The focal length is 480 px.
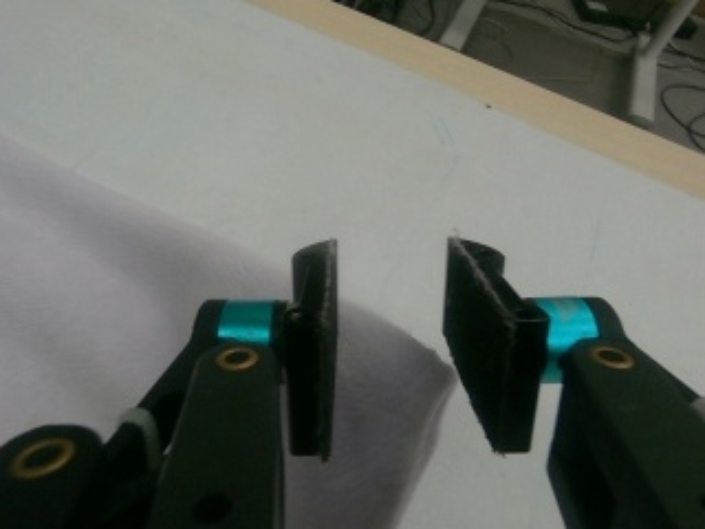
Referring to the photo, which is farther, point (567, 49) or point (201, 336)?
point (567, 49)

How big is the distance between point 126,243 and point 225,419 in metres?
0.138

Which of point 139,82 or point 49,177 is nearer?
point 49,177

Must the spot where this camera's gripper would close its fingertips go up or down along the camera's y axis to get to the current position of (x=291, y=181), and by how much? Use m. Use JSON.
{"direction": "up", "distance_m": 0.041}

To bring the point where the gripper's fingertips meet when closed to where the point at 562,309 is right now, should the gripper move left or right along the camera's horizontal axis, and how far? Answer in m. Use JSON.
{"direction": "right", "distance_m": 0.029}

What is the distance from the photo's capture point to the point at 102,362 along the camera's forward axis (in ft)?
0.484

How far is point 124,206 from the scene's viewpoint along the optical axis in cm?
18.3

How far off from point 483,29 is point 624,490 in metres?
1.807

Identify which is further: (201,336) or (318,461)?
(318,461)

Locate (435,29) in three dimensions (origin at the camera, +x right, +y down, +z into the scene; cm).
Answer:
(26.2, -74.7, 152.4)

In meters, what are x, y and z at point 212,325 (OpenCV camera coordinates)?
(-0.023, 0.010, 0.079)

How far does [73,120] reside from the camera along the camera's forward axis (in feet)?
0.671

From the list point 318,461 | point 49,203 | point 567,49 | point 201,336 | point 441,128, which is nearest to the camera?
point 201,336

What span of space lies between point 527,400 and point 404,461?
0.255ft

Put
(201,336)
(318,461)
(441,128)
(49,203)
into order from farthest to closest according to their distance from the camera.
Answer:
(441,128), (49,203), (318,461), (201,336)

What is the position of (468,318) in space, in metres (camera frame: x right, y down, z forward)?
(0.023, 0.011, 0.095)

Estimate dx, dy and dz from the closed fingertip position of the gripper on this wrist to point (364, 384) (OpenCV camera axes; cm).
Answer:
(-0.3, 3.3, 4.5)

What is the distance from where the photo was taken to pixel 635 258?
21.0 centimetres

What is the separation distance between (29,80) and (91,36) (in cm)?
4.3

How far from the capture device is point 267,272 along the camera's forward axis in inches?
6.93

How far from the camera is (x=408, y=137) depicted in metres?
0.232

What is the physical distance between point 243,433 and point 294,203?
149 millimetres

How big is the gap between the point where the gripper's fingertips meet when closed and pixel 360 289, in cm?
6.6

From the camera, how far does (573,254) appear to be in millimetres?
205

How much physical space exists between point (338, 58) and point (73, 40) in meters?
0.134

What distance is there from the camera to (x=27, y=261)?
0.535 feet

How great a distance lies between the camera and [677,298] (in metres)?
0.201
